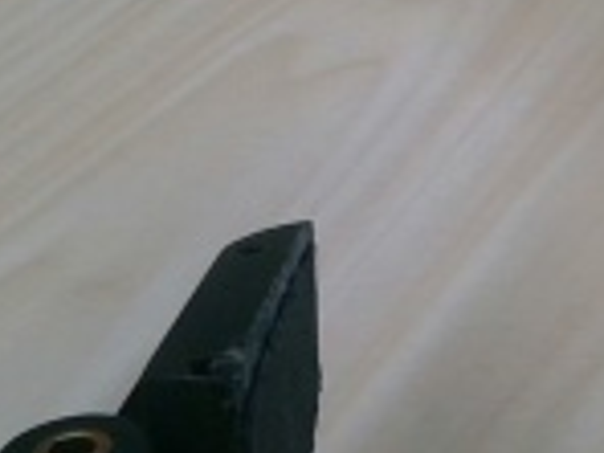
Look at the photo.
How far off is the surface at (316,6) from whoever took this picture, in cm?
22.8
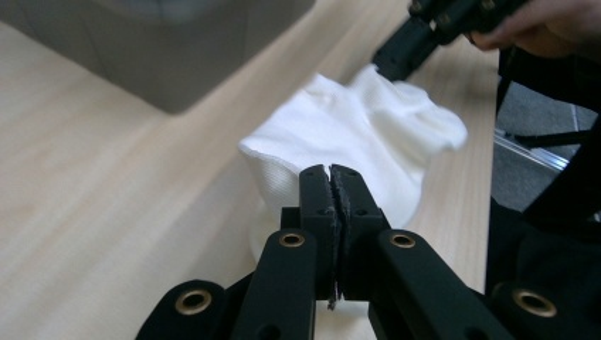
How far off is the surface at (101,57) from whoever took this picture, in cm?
18.9
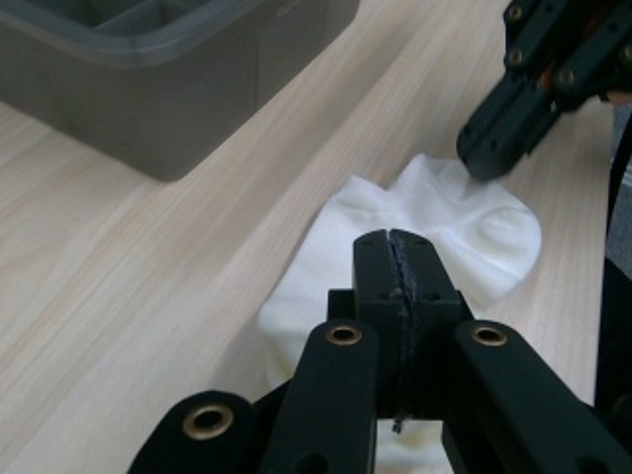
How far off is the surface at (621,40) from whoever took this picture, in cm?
14.6
